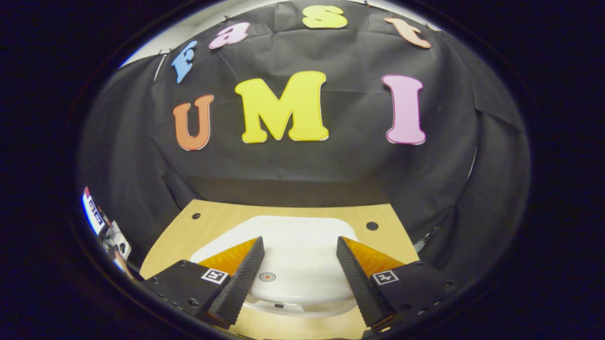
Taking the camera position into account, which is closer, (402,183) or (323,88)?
(323,88)

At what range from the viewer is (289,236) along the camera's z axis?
0.758 feet

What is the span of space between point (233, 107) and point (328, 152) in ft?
1.452

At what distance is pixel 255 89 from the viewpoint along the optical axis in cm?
47.2

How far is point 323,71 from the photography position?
1.353 ft

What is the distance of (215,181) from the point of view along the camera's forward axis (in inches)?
26.93

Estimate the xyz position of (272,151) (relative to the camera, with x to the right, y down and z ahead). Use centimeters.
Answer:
(-12.9, -10.9, 59.2)

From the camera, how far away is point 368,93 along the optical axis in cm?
41.6

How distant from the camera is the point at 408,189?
57.5cm

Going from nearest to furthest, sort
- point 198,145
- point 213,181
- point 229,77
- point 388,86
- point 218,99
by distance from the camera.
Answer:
1. point 388,86
2. point 229,77
3. point 218,99
4. point 198,145
5. point 213,181

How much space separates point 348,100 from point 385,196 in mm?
493

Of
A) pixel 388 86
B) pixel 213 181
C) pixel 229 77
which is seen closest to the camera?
pixel 388 86

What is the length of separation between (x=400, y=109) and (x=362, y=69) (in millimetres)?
211

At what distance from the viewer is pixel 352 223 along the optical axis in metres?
0.602

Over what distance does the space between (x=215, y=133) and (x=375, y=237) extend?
0.847 meters

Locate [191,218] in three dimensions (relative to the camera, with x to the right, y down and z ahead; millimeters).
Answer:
(-614, 268, 617)

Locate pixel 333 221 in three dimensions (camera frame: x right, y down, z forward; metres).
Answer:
(0.053, 0.095, 0.262)

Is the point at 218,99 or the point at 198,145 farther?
the point at 198,145

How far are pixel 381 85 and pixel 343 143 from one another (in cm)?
29.3

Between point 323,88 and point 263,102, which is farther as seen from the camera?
point 263,102

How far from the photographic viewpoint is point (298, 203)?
0.705 m

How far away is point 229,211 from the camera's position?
694mm

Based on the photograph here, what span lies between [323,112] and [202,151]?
0.596 m
